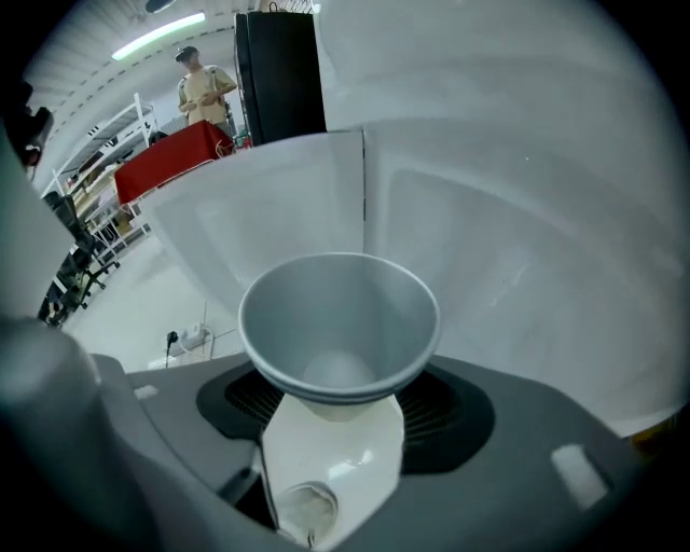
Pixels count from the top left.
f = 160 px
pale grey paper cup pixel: (340, 323)
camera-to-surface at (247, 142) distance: 1004mm
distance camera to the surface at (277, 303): 66mm
